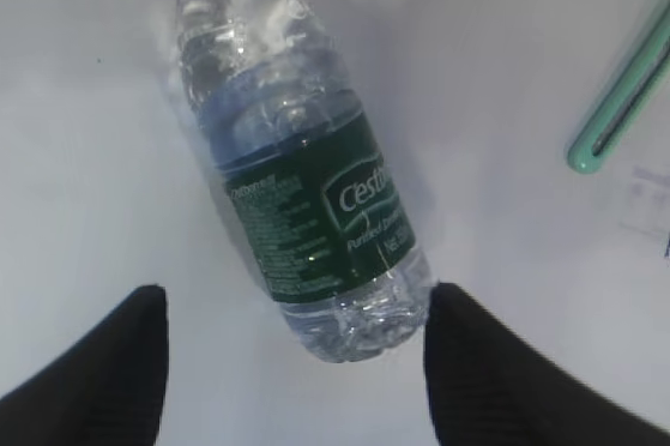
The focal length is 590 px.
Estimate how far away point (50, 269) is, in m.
0.241
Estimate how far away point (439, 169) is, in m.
0.270
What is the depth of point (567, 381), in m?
0.083
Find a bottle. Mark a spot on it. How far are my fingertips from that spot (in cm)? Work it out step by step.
Where the fingertips would meet: pixel (297, 326), depth ≈ 12.0 cm
Bottle: pixel (275, 103), depth ≈ 20.1 cm
Forward = object depth − fingertip depth = 20.1 − 12.0 = 8.1 cm
Right of the fingertips ≈ -0.6 cm
Down from the fingertips ≈ -5.5 cm
Distance = √(forward² + right² + down²) = √(8.1² + (-0.6)² + (-5.5)²) = 9.8 cm
